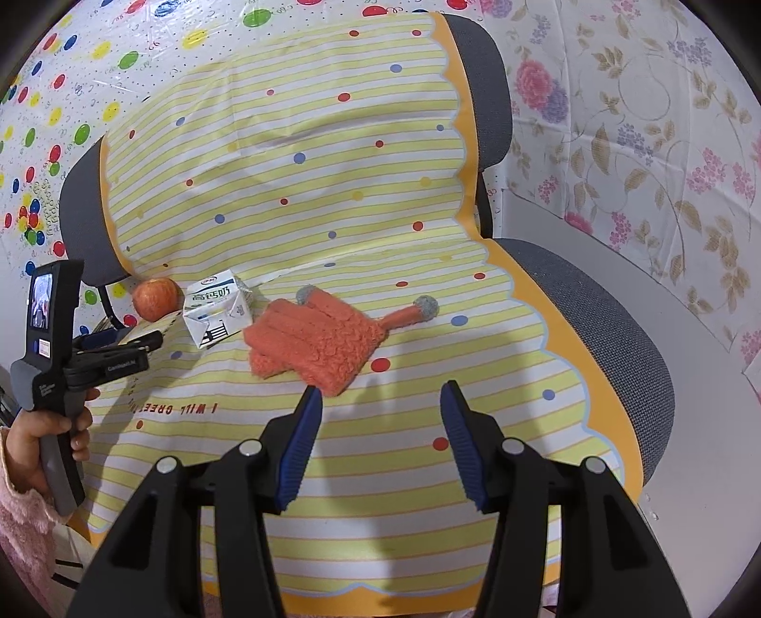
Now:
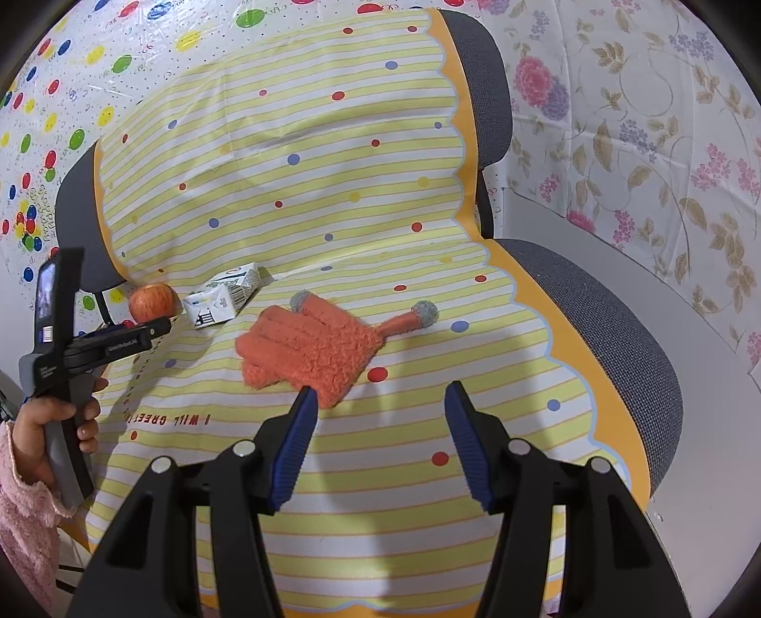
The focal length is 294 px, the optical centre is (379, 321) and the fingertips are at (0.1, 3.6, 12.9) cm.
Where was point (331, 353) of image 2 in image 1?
[336, 344]
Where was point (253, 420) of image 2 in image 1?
[260, 408]
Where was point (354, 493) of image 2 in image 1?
[356, 476]
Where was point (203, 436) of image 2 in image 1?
[210, 424]
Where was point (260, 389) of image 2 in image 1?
[267, 378]
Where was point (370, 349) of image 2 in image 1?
[374, 340]
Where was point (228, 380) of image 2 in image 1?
[235, 370]
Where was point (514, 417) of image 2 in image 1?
[510, 405]
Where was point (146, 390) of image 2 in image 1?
[152, 381]
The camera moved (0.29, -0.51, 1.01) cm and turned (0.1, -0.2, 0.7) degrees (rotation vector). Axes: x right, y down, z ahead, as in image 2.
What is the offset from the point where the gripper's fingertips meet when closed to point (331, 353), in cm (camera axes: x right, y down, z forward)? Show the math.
Match in image 1: (336, 344)
Lens distortion: small
Corrected for the turn = (336, 344) rotated by (-0.1, 0.2, -0.7) degrees = (337, 345)
Parallax in y = 345 − 353 = -8 px, too small to triangulate
Depth by eye ≈ 20.0 cm
Right of the camera = (x − centre x) × depth ÷ focal length = (331 − 379) × 20.0 ÷ 294 = -3.3 cm
Down from the camera = (y − centre y) × depth ÷ focal length = (353 − 321) × 20.0 ÷ 294 = 2.2 cm
From the fingertips = (right, down, depth) − fingertips = (-3.3, 2.2, 20.0) − (0.1, 3.6, 12.9) = (-3.4, -1.4, 7.1) cm
Between the fingers? no
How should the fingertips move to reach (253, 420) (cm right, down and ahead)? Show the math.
Match in image 1: (260, 408)
Lens distortion: too large to triangulate
Depth by eye ≈ 19.0 cm
Right of the camera ≈ -9.1 cm
Down from the camera ≈ 7.2 cm
From the fingertips = (right, down, depth) − fingertips = (-9.1, 7.2, 19.0) − (0.1, 3.6, 12.9) = (-9.2, 3.6, 6.1) cm
Between the fingers? no
